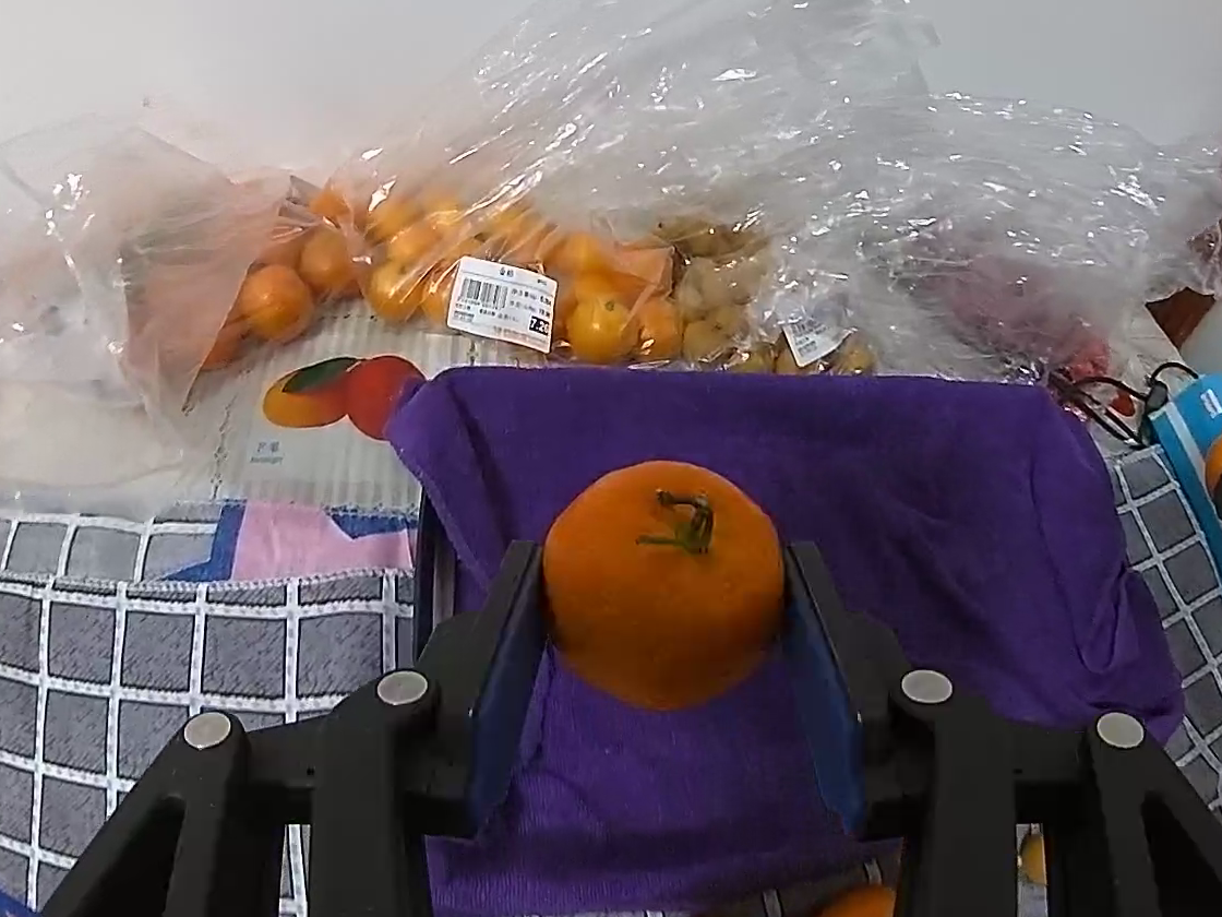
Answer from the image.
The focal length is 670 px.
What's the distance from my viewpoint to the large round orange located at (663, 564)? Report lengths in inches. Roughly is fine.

4 inches

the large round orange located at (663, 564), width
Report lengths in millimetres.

38 millimetres

